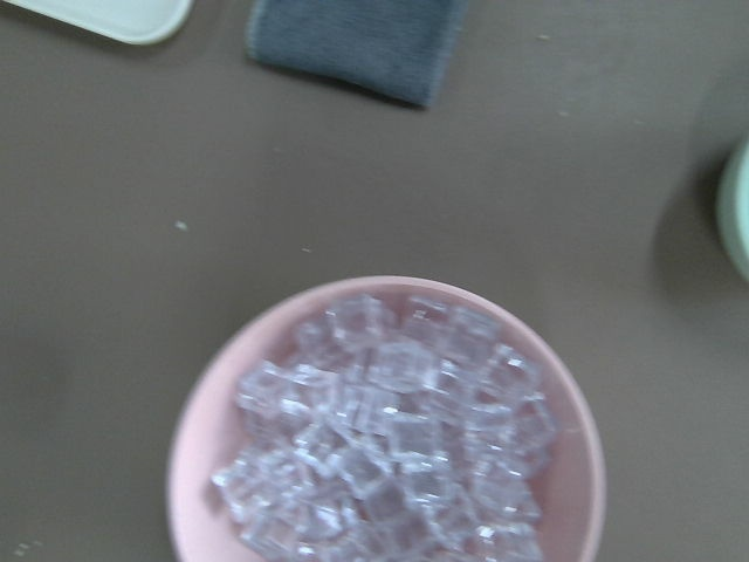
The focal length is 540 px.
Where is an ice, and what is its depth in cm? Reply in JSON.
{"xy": [402, 365], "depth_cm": 27.1}
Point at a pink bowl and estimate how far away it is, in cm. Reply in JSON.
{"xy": [570, 491], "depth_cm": 26.1}
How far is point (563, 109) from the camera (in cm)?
33.8
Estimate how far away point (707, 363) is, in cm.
33.3
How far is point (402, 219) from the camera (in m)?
0.344
